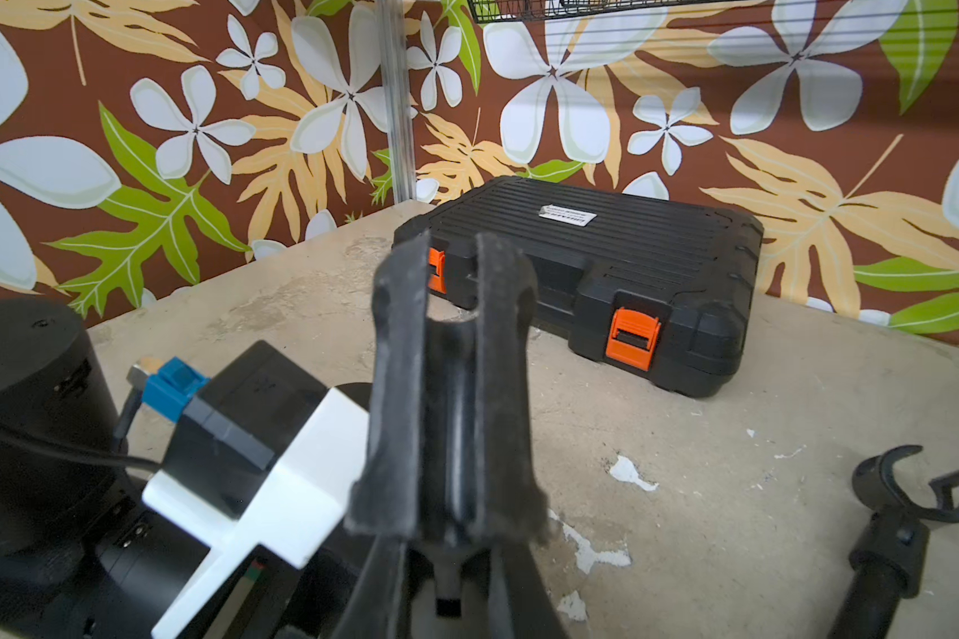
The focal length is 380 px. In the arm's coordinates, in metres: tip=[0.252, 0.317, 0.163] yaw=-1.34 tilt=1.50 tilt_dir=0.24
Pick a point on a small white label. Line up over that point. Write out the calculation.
Small white label: at (557, 213)
Going straight down, the gripper lands at: (443, 516)
Offset right in the image ≈ 0.139 m
Offset up in the image ≈ 0.410 m
Image right, in the arm's axes = (cos(yaw), sin(yaw)) = (cos(-1.34), sin(-1.34)) = (0.229, -0.973)
Image up, in the arm's axes = (-sin(yaw), cos(yaw)) = (0.973, 0.229)
Move = offset right × image right + offset up × image up = 0.139 × (0.229, -0.973) + 0.410 × (0.973, 0.229) = (0.431, -0.041) m
Target = tip + move = (0.252, 0.317) + (0.431, -0.041) = (0.683, 0.276) m
Distance to move = √(0.431² + (-0.041)²) = 0.433 m
Lined up before moving (within 0.02 m)? 0.433 ≥ 0.02, so no
